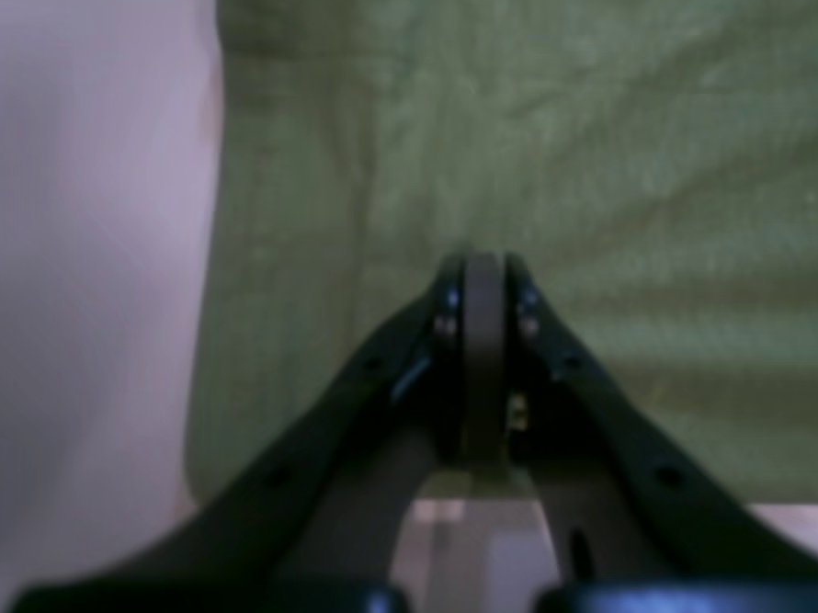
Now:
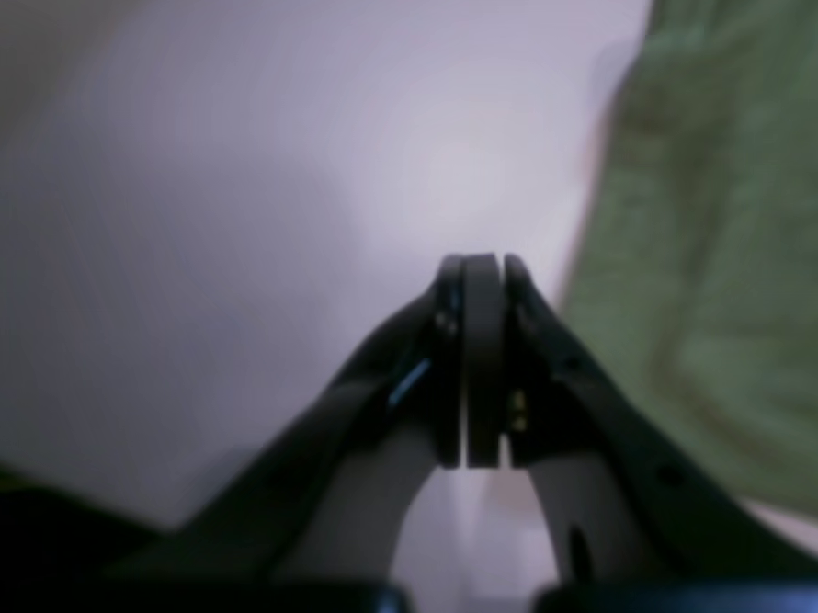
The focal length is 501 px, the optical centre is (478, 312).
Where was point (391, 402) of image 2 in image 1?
on the gripper
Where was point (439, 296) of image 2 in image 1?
on the gripper
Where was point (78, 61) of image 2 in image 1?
out of view
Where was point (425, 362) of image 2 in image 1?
on the gripper
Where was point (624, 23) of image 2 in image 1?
out of view
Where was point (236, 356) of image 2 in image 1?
out of view
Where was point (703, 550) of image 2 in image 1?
on the gripper
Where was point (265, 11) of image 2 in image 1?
out of view
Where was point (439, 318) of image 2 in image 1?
on the gripper
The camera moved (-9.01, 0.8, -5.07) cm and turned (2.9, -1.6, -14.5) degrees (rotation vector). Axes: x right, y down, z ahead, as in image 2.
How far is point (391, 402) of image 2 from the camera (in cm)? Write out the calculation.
Match in image 1: it moves with the camera, so can't triangulate
Estimated depth ≈ 7.9 cm
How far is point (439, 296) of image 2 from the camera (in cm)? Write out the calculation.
Match in image 1: it moves with the camera, so can't triangulate
Estimated depth ≈ 10.2 cm
